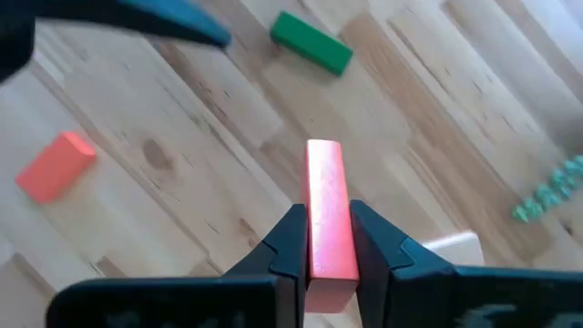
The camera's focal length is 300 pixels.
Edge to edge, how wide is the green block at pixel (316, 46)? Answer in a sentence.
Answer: To fit around the green block at pixel (316, 46), the fingers should spread 2.6 cm.
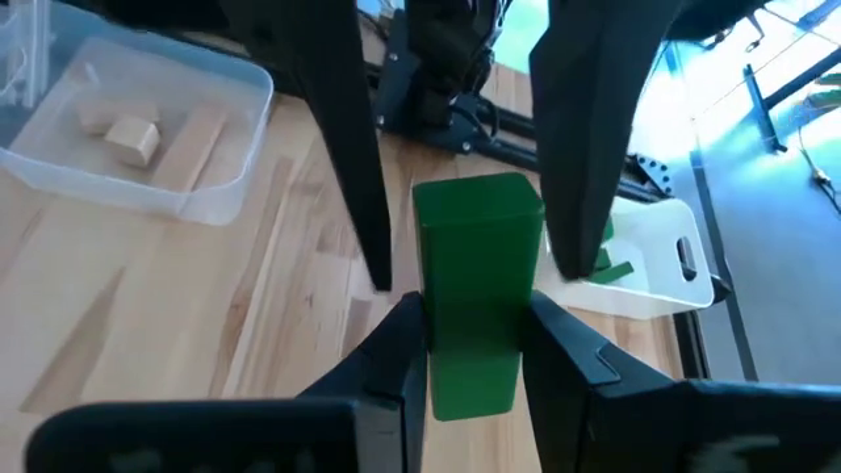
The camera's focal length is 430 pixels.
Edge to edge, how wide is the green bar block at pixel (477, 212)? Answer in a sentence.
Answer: To fit around the green bar block at pixel (477, 212), the fingers should spread 2.3 cm.
